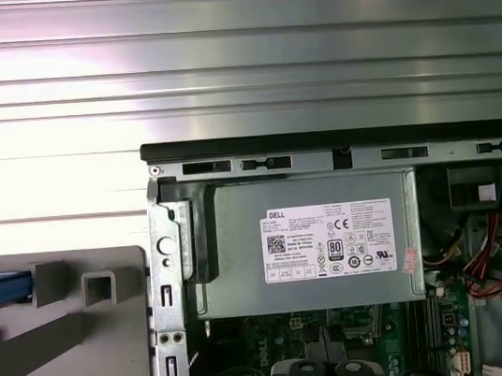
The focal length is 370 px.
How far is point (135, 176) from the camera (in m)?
0.37
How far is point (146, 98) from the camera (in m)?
0.37
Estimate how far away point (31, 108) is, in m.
0.37
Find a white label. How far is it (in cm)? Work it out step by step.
Location: (332, 239)
Edges: (263, 247), (393, 234)
Span in pixels = √((393 - 263)² + (247 - 234)²) = 131 px
True span ≈ 7.6 cm
Depth = focal length × true span / span in pixels = 370 × 7.6 / 131 = 21.5 cm
